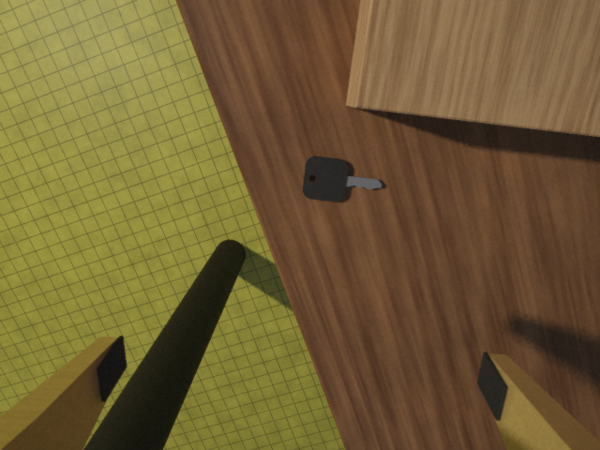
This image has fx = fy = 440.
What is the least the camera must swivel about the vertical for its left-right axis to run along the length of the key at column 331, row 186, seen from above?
6°
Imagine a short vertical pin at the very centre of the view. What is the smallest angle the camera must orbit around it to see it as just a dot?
16°
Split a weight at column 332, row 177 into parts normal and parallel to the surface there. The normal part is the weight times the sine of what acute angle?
90°
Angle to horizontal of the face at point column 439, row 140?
0°
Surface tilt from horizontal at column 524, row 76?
0°
